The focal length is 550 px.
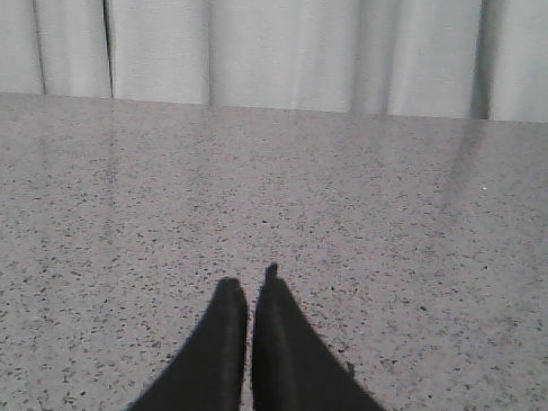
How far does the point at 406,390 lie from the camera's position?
239 mm

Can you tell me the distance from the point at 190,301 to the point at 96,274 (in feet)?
0.181

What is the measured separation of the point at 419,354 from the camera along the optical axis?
10.20 inches

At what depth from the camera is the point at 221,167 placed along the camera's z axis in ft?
1.448

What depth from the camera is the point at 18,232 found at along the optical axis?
0.327 meters

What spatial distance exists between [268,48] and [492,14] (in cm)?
24.6

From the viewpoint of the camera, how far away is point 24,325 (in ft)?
0.832

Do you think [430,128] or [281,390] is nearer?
[281,390]

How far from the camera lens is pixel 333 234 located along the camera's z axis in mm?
354

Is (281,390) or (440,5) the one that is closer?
(281,390)

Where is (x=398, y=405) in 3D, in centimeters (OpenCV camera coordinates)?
(4.9, 7.9, 23.1)

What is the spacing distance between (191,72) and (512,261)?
1.245ft

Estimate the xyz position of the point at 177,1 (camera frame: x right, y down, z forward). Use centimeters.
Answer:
(-9.9, -20.8, 55.2)

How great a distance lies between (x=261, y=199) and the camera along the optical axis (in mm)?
391

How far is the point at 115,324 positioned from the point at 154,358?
0.030 metres

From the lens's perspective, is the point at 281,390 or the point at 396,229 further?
the point at 396,229

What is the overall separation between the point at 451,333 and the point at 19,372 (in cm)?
19.3

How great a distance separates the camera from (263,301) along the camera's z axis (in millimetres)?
102

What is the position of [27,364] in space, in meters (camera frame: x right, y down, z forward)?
(-0.102, 0.065, 0.233)

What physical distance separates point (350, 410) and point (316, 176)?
372 mm

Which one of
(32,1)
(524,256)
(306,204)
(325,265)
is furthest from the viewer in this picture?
(32,1)

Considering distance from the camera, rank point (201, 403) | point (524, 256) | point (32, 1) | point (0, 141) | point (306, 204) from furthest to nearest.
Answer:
point (32, 1) → point (0, 141) → point (306, 204) → point (524, 256) → point (201, 403)

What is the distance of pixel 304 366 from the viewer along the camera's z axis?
82 mm
